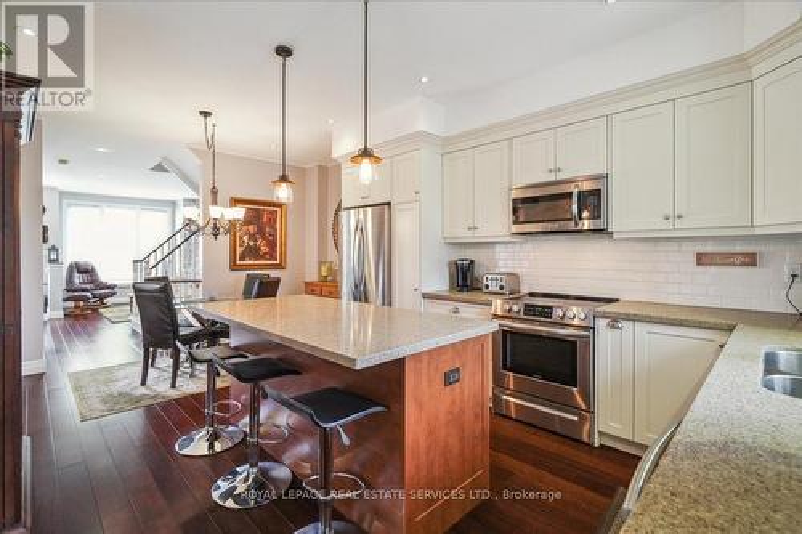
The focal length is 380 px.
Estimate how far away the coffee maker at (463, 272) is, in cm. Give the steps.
Edge pixels: (464, 258), (464, 291)
Physical size: about 33.7 cm
Apparent size = 291 - 258 = 33 px
Depth = focal length * physical size / apparent size = 380 * 33.7 / 33 = 388.1 cm
